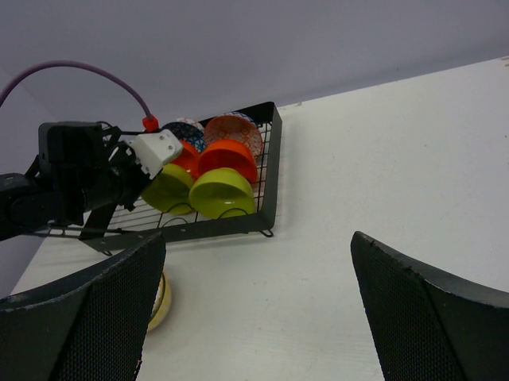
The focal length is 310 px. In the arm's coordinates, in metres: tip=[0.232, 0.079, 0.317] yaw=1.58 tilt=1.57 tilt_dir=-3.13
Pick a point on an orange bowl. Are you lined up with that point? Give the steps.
Orange bowl: at (225, 152)
Spot straight below the gripper: (360, 364)
Offset right in the image: about -0.146 m
Offset up in the image: about 0.313 m
Image right, in the arm's axes = (cos(yaw), sin(yaw)) = (cos(1.58), sin(1.58)) = (-0.009, 1.000)
Image up, in the arm's axes = (-sin(yaw), cos(yaw)) = (-1.000, -0.009)
Move = offset right * image right + offset up * image up = -0.146 * (-0.009, 1.000) + 0.313 * (-1.000, -0.009) = (-0.312, -0.149) m
Target = tip + move = (0.232, 0.079) + (-0.312, -0.149) = (-0.080, -0.070) m
Distance to move = sqrt((-0.312)^2 + (-0.149)^2) = 0.346 m
Lined up (within 0.02 m)? 0.346 >= 0.02, so no
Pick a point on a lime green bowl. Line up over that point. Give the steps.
Lime green bowl: at (221, 194)
Spot straight below the gripper: (360, 364)
Offset right in the image: about -0.172 m
Offset up in the image: about 0.263 m
Image right, in the arm's axes = (cos(yaw), sin(yaw)) = (cos(1.58), sin(1.58)) = (-0.009, 1.000)
Image up, in the arm's axes = (-sin(yaw), cos(yaw)) = (-1.000, -0.009)
Move = offset right * image right + offset up * image up = -0.172 * (-0.009, 1.000) + 0.263 * (-1.000, -0.009) = (-0.261, -0.174) m
Target = tip + move = (0.232, 0.079) + (-0.261, -0.174) = (-0.029, -0.095) m
Distance to move = sqrt((-0.261)^2 + (-0.174)^2) = 0.314 m
Lined up already (within 0.02 m)? 0.314 >= 0.02, so no
